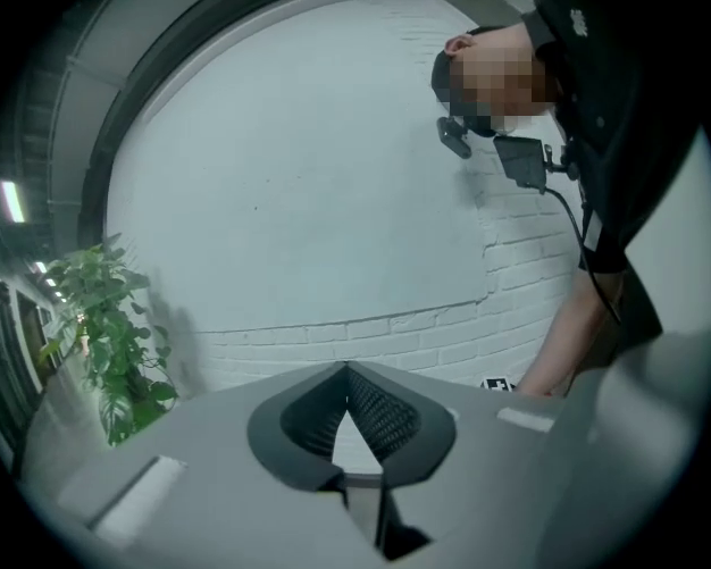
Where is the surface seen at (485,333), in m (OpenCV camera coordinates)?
(0.366, 0.138, 0.408)

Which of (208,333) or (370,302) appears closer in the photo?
(370,302)

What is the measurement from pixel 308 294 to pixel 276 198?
0.282 metres

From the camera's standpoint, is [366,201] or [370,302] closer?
[366,201]

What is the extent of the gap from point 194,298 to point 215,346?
22.0 centimetres

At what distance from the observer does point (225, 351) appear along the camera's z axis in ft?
1.862

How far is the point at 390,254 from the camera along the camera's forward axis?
404 millimetres

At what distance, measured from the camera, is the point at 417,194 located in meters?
0.367

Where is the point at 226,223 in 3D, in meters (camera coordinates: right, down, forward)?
(-0.414, -0.197, 0.456)

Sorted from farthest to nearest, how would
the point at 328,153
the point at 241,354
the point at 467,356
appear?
the point at 241,354 → the point at 467,356 → the point at 328,153

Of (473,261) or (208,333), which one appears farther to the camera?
(208,333)

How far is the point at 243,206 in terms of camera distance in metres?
0.436

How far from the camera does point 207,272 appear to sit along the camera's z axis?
1.663ft

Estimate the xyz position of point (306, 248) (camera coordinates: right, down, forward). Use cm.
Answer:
(-12.9, -9.5, 43.1)

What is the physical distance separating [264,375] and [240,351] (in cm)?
12.7

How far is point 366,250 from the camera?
41.0 centimetres

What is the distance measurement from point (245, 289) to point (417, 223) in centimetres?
52.9

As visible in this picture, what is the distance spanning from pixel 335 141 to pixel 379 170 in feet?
0.479

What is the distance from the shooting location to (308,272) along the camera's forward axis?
44.3 centimetres

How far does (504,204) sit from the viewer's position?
34.1 centimetres

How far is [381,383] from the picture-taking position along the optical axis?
0.079 m

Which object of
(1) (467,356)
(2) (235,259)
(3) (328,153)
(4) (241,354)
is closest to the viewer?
(3) (328,153)

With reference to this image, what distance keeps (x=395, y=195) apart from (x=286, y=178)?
0.292 meters
